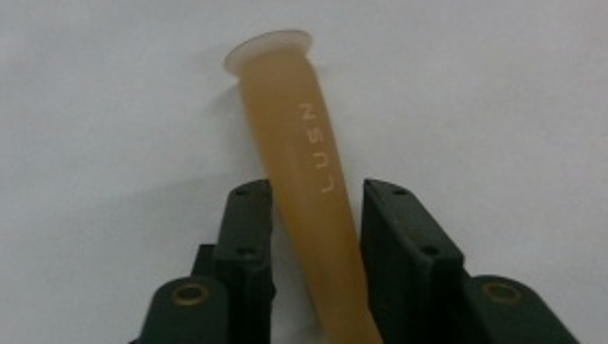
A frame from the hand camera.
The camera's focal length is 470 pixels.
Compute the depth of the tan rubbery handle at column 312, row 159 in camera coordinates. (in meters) The depth is 0.092 meters.
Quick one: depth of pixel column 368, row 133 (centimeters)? 11.7 centimeters from the camera.
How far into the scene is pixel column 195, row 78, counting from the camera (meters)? Roughly 0.116 meters from the viewpoint.
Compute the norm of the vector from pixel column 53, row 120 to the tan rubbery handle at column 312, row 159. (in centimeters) Estimated: 6.7 centimeters.
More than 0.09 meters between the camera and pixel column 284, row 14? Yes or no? Yes.
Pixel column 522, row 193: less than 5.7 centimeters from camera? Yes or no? No.
